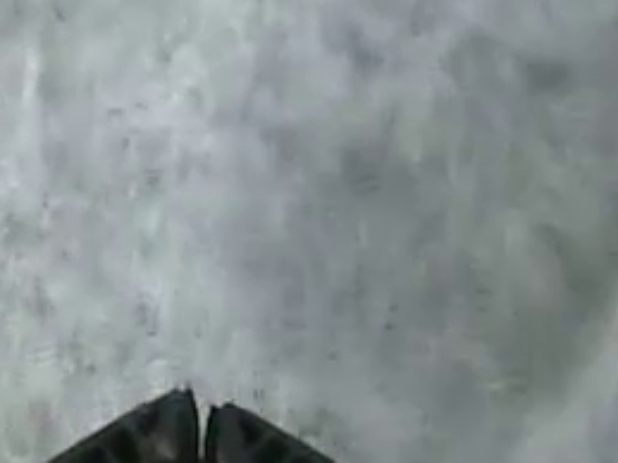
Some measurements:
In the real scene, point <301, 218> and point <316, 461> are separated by thirty-three millimetres, point to point.
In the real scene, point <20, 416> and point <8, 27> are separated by fifty millimetres, point to point.
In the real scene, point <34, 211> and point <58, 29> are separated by twenty-three millimetres, point to point.
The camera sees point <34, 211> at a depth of one hundred thirty-five millimetres.
